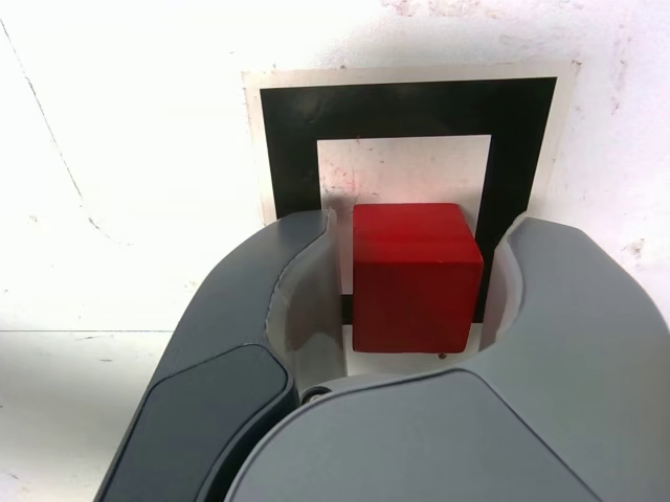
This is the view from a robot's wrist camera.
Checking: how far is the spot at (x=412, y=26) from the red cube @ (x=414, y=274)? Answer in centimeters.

7.7

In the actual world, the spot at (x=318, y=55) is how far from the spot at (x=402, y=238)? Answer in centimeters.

6.5

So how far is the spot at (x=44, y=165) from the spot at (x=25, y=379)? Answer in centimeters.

13.8

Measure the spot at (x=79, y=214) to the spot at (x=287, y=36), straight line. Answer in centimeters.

11.1

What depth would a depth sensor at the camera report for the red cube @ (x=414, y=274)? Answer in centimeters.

12.6

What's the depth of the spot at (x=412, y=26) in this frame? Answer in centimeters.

12.5

